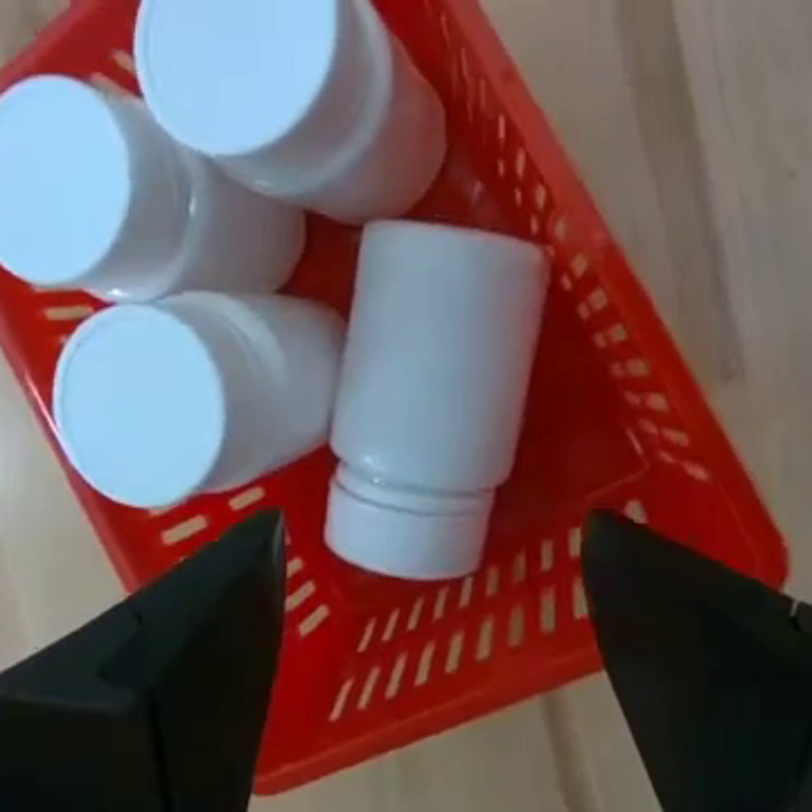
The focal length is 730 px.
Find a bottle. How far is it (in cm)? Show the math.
Position in the image: (449, 289)
Edge pixels: (404, 575), (460, 228)
Apparent size = sqrt((460 - 404)^2 + (575 - 228)^2) = 351 px
True size ≈ 6.8 cm
Depth = focal length * true size / apparent size = 730 * 6.8 / 351 = 14.1 cm
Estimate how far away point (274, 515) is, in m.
0.103
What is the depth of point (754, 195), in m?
0.171
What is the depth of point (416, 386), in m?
0.140
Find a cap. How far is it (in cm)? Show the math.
Position in the image: (404, 531)
Edge pixels: (396, 576), (411, 490)
Apparent size = sqrt((411 - 396)^2 + (576 - 490)^2) = 87 px
True size ≈ 1.8 cm
Depth = focal length * true size / apparent size = 730 * 1.8 / 87 = 15.1 cm
